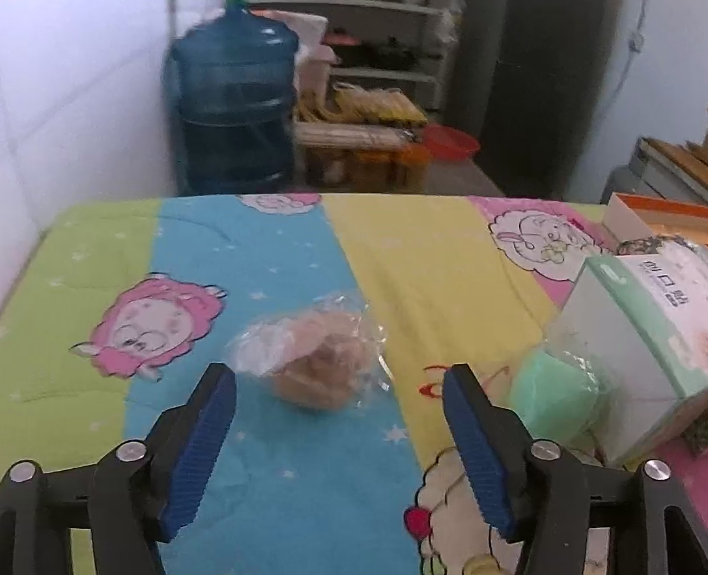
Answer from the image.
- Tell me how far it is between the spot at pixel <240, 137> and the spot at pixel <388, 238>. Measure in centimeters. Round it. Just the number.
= 63
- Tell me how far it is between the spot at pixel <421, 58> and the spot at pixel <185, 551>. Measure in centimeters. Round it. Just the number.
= 205
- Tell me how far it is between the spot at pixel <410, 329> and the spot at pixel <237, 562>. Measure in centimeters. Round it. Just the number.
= 15
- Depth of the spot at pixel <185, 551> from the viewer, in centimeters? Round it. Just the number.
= 12
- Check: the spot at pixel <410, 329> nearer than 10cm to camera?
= no
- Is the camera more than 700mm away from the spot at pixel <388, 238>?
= no
